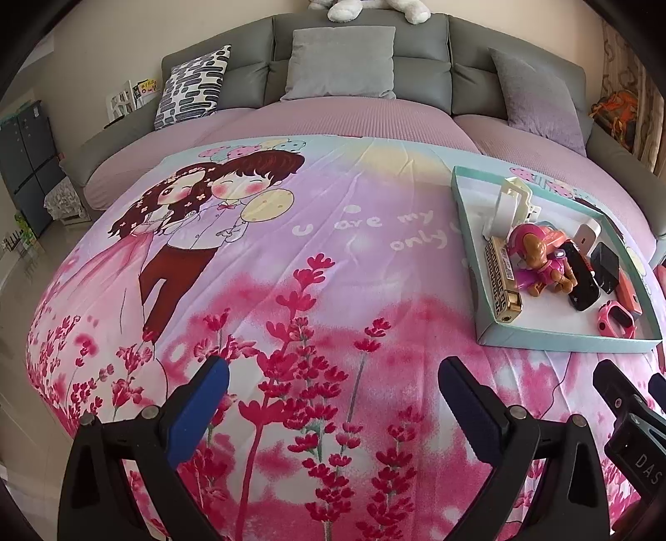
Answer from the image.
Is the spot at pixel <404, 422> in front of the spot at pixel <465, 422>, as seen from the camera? no
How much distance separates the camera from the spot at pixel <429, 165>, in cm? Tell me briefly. Around 33.1 centimeters.
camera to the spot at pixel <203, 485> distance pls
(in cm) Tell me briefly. 10.4 centimeters from the camera.
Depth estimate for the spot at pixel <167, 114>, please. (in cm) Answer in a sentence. The camera is 79.1 centimeters from the spot at pixel <167, 114>.
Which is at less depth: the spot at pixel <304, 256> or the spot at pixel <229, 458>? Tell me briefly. Going with the spot at pixel <229, 458>.
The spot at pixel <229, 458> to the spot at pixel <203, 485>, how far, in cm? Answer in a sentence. I'd say 2.7 centimeters.
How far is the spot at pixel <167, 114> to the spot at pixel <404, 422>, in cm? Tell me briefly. Approximately 135.5 centimeters.
